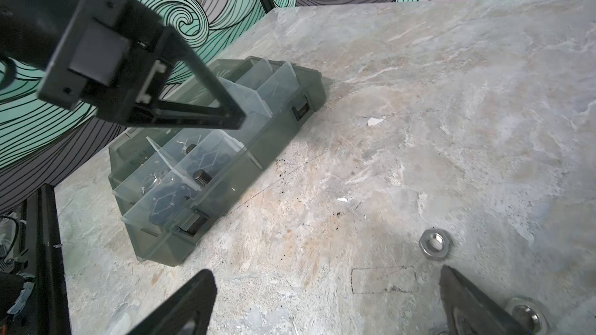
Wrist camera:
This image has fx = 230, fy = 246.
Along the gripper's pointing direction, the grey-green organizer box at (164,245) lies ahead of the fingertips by one hundred twelve millimetres.
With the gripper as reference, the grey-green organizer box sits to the left.
